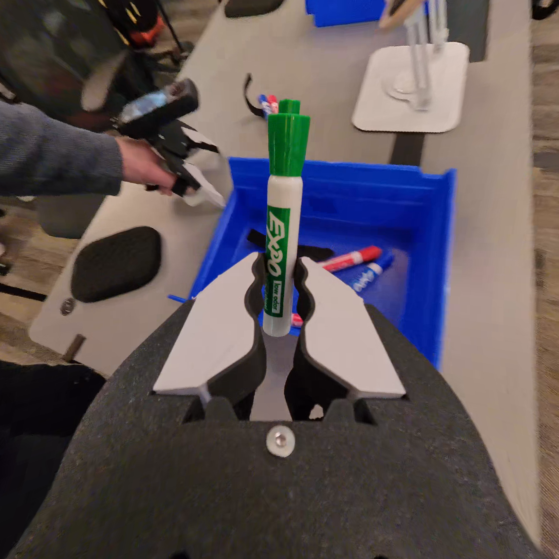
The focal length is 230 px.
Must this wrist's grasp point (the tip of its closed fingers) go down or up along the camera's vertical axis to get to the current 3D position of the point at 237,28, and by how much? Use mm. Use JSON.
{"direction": "up", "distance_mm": 679}

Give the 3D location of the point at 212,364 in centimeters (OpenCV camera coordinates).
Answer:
(-1.9, 2.5, 6.8)

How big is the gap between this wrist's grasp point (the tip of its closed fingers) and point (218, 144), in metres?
0.47

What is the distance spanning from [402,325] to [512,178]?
27.0cm

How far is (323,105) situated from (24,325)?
2.01 metres

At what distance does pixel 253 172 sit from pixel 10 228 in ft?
8.53

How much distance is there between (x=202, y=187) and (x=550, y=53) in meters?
2.05

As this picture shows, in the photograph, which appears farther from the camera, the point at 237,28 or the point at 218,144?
the point at 237,28

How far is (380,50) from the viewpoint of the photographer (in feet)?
1.57

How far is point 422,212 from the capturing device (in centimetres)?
30.4

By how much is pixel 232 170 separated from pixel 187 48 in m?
2.69

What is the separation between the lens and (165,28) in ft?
7.92

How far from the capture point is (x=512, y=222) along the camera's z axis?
1.025 ft

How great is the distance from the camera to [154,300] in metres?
0.40

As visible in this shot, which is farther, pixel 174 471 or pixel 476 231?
pixel 476 231

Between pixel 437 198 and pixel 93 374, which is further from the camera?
pixel 93 374

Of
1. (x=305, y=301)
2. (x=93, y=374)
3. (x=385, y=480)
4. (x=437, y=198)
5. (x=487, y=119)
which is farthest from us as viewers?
(x=93, y=374)

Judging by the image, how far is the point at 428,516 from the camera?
0.04m

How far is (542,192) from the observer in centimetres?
101.0

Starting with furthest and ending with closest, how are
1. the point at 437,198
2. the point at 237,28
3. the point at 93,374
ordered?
the point at 237,28
the point at 93,374
the point at 437,198

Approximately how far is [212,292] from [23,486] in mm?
523

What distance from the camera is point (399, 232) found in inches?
13.47

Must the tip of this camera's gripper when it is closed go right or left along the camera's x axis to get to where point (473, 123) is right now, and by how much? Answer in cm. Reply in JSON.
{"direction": "right", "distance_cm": 31.1}

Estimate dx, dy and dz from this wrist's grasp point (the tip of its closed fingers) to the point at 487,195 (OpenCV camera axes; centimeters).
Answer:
(29.4, -10.8, 19.0)

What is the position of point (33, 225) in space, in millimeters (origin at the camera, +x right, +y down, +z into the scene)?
(-1885, -412, 1798)

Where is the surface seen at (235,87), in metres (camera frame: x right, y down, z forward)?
(-0.103, -0.455, 0.557)

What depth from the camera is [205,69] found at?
61.4 cm
